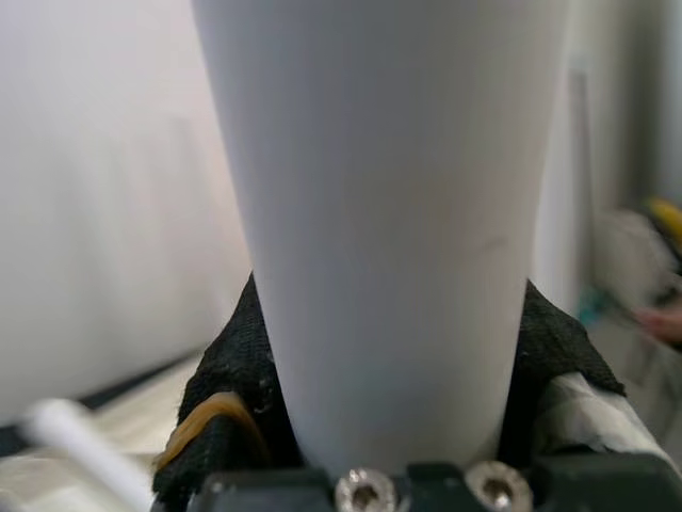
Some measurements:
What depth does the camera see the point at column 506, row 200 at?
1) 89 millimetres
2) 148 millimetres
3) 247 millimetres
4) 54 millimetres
4
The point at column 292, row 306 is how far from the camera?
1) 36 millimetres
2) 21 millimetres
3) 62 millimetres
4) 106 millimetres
3
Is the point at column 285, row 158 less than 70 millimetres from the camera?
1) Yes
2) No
1
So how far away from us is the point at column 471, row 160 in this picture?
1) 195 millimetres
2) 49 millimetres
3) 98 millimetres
2
